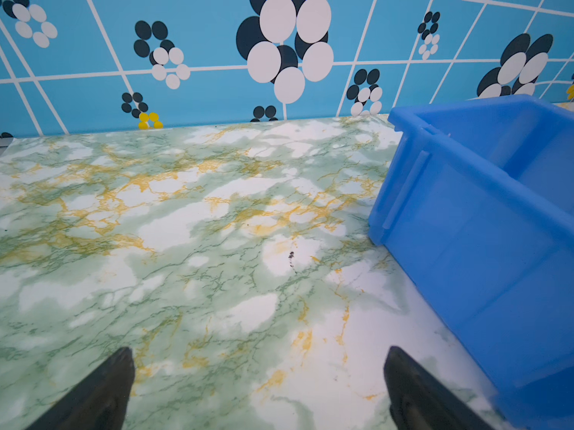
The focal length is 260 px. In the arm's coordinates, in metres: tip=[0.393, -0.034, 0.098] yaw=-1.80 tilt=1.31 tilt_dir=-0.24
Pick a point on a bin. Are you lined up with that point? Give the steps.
Bin: pixel (490, 215)
Going straight down, the gripper lands at: (248, 422)
Offset right in the picture ≈ 0.141 m
Offset up in the picture ≈ 0.074 m
Picture right, in the arm's axes = (cos(yaw), sin(yaw)) = (cos(-1.80), sin(-1.80)) = (-0.227, -0.974)
Picture up, in the arm's axes = (-sin(yaw), cos(yaw)) = (0.974, -0.227)
Move = offset right × picture right + offset up × picture up = 0.141 × (-0.227, -0.974) + 0.074 × (0.974, -0.227) = (0.040, -0.154) m
Target = tip + move = (0.393, -0.034) + (0.040, -0.154) = (0.433, -0.188) m
Distance to move = √(0.040² + (-0.154)²) = 0.159 m
Lined up (within 0.02 m)? 0.159 ≥ 0.02, so no
